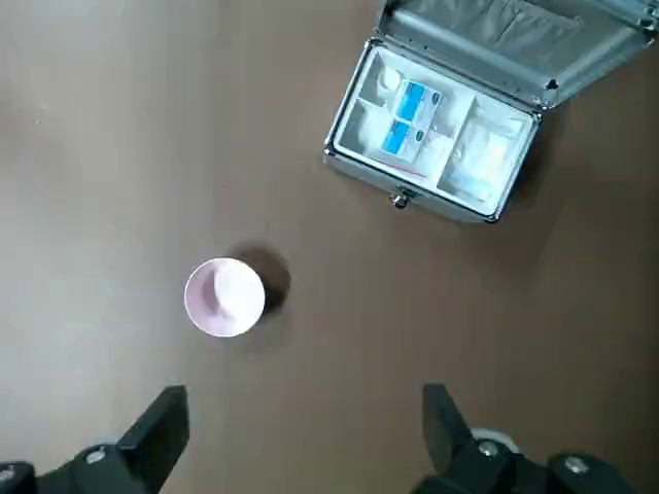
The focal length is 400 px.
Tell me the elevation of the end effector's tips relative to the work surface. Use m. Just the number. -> 0.482
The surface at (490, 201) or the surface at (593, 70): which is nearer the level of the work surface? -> surface at (490, 201)
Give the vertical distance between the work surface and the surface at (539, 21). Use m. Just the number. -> 0.207
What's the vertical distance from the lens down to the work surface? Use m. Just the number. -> 0.633
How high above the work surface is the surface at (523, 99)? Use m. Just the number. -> 0.114
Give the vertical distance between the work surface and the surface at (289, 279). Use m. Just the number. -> 0.000
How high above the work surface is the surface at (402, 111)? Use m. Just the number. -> 0.111
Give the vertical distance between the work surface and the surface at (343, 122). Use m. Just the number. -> 0.110
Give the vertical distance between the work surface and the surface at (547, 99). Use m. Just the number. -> 0.116
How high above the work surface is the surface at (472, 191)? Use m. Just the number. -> 0.095
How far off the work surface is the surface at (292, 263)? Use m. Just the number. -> 0.000
